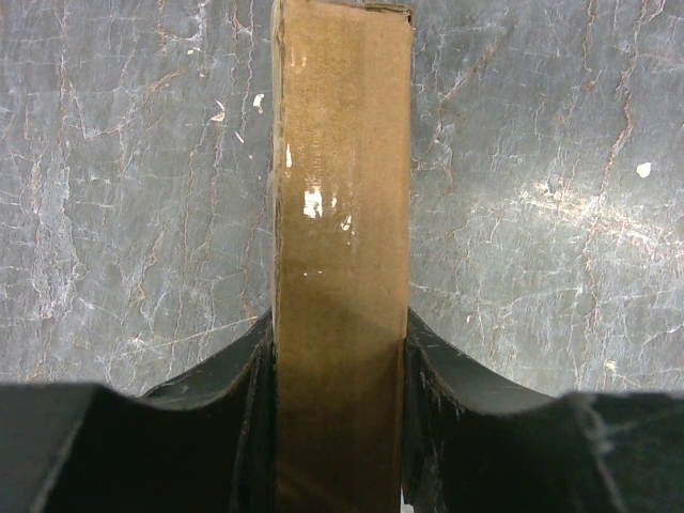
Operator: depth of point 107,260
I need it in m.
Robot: 0.255 m
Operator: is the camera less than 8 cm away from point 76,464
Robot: yes
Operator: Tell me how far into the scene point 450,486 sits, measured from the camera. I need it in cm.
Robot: 6.8 cm
